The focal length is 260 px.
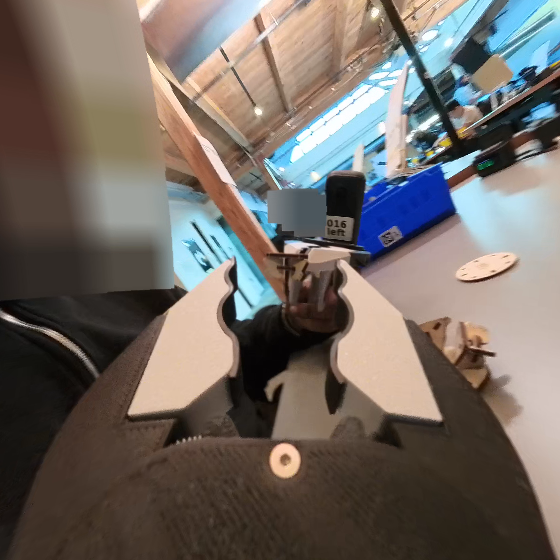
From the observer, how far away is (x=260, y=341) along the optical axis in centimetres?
38.1

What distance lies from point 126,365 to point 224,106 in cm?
548.0

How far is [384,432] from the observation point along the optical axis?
0.063 metres

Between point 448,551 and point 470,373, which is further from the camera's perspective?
point 470,373

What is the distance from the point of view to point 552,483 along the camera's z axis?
3.98 inches

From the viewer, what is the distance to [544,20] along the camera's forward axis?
13.910ft

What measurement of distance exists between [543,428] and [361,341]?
119 mm

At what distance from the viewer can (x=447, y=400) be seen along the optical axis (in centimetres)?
6.3

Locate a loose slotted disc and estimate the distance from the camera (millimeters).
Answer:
[486, 266], 265 millimeters

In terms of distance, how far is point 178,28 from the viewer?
6.950ft

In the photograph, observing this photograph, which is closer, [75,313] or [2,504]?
[2,504]

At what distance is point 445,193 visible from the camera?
493 millimetres

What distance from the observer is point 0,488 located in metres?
0.143

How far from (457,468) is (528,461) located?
106mm

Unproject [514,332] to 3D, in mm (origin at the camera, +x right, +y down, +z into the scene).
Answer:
(166, 37, 176)

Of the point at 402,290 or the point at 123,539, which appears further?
the point at 402,290

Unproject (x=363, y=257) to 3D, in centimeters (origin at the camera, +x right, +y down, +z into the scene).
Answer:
(8.1, -2.2, 24.4)

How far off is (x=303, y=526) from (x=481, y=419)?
0.157ft
